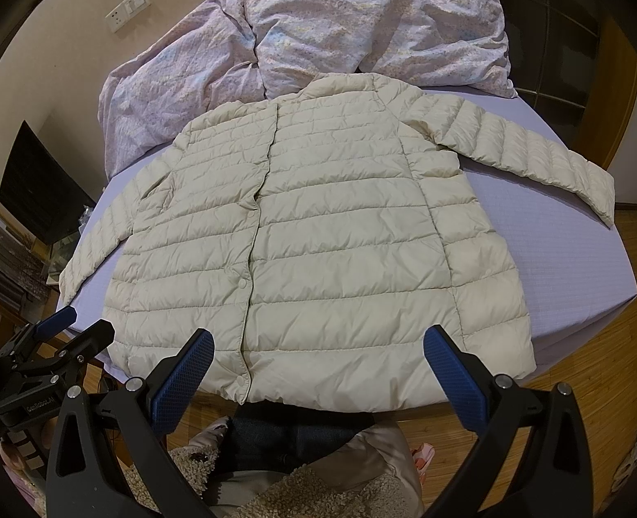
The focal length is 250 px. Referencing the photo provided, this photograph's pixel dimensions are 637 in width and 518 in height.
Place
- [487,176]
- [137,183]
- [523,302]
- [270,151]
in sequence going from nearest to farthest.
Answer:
[523,302] < [487,176] < [270,151] < [137,183]

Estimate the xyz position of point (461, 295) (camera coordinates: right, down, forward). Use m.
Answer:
(0.127, 0.033, 0.197)

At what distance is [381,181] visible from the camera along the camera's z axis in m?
0.283

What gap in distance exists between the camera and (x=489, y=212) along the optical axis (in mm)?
252

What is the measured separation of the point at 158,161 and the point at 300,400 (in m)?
0.552

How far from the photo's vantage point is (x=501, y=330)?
0.163 m

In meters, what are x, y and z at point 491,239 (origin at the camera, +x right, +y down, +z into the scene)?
(0.179, -0.020, 0.215)

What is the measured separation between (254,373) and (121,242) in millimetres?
408

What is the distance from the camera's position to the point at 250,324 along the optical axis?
0.726 feet

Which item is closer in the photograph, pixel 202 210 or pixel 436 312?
pixel 436 312

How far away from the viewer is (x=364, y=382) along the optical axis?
0.185 meters

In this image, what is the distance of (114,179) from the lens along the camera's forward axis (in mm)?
562

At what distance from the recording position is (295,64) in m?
0.405

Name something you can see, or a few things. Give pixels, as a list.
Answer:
- wooden floor [585, 359]
- dark screen [37, 191]

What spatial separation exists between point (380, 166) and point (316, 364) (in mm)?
239

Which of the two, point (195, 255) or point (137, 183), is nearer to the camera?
point (195, 255)

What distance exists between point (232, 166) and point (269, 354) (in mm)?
286

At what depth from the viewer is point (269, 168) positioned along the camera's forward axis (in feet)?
1.103
